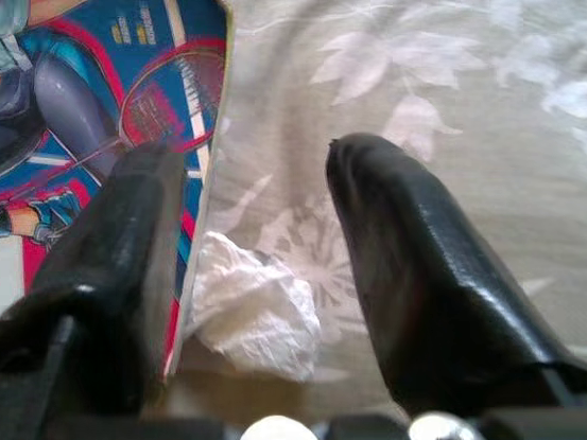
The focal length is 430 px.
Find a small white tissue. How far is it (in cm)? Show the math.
Position in the image: (253, 313)
Edges: (192, 294), (317, 318)
Size in the image = sqrt((317 - 192)^2 + (318 - 294)^2) = 127 px
True size: about 4.5 cm
Distance from the camera = focal length * true size / size in the image = 430 * 4.5 / 127 = 15.2 cm
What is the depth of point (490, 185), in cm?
17.4
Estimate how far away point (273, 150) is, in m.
0.182
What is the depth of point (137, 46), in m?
0.174
